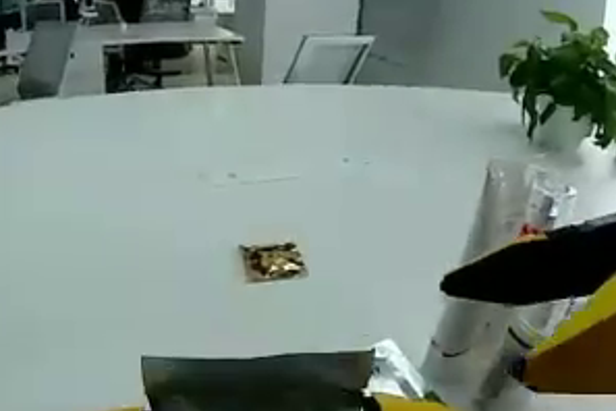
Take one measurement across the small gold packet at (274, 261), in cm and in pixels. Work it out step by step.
True span ≈ 6.5 cm
Opposite edges: (242, 265), (302, 259)
Span in the image = sqrt((302 - 242)^2 + (265 - 259)^2) = 60 px
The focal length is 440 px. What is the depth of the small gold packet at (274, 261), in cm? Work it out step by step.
Depth = focal length * true span / span in the image = 440 * 6.5 / 60 = 47.7 cm
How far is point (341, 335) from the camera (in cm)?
36.7
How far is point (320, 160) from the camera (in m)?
0.72
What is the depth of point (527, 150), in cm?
86.9
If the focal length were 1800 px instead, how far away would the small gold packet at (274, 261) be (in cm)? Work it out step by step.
Depth = focal length * true span / span in the image = 1800 * 6.5 / 60 = 195.0 cm
